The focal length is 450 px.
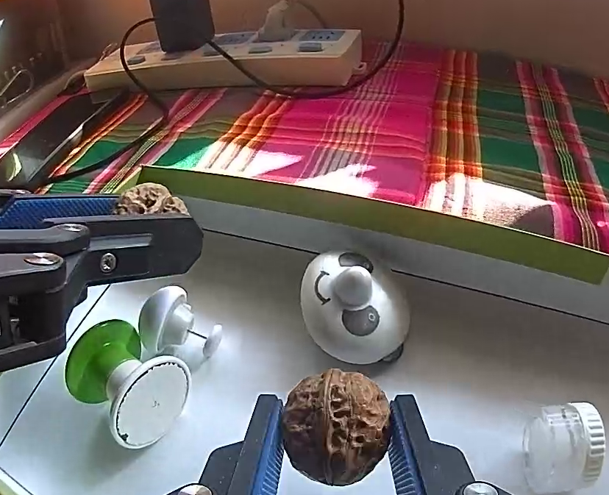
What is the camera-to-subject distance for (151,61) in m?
0.365

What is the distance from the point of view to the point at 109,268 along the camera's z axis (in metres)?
0.109

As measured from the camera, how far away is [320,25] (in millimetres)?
412

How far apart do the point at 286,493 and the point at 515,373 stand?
89 millimetres

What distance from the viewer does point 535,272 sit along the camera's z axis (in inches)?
5.96

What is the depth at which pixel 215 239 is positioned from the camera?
20.8 centimetres

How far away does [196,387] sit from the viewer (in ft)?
0.506

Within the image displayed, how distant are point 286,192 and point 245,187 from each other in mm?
19

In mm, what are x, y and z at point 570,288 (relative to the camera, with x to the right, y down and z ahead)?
(99, 13, 148)

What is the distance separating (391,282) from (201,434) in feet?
0.281

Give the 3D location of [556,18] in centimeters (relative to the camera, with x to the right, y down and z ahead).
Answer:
(22.3, -21.7, 32.9)

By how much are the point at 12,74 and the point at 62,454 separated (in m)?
0.480

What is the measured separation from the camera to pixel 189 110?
32.8cm

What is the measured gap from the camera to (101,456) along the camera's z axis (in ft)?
0.446

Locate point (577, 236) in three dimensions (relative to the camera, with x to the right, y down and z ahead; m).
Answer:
(0.130, -0.008, 0.190)

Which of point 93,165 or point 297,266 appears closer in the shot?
point 297,266

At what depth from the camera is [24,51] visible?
16.97 inches

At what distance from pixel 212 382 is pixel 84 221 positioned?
0.076 m

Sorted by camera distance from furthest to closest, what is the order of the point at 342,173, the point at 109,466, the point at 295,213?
the point at 342,173 → the point at 295,213 → the point at 109,466

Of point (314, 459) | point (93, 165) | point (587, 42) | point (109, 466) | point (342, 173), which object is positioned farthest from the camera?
point (587, 42)

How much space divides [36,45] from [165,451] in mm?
526

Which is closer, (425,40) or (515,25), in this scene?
(515,25)

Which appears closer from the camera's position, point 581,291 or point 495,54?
point 581,291
